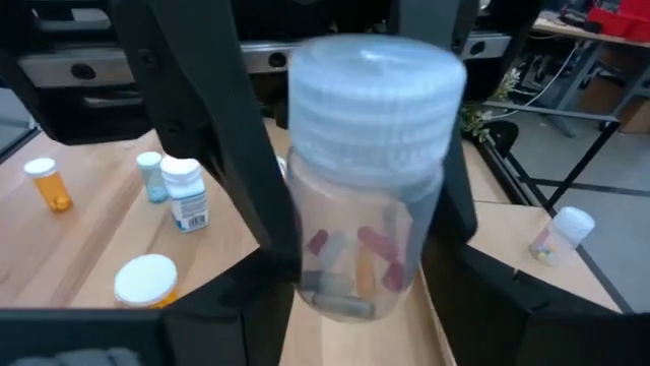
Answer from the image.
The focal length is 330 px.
### Would the ribbed white cap at 378,84 need a longer hook than the orange bottle at 42,172 to pull it in to the camera?
No

### If this photo were flipped horizontally, which side of the orange bottle at 42,172 would the ribbed white cap at 378,84 appear on, left or right?
Left

### Suppose a radar at the camera lens pinged once. Would the echo off the orange bottle at 42,172 arrive after the echo off the ribbed white cap at 378,84?
Yes

### Were the ribbed white cap at 378,84 and the orange bottle at 42,172 swapped, would the camera then see the orange bottle at 42,172 to the right or left of the ribbed white cap at 378,84?
Right

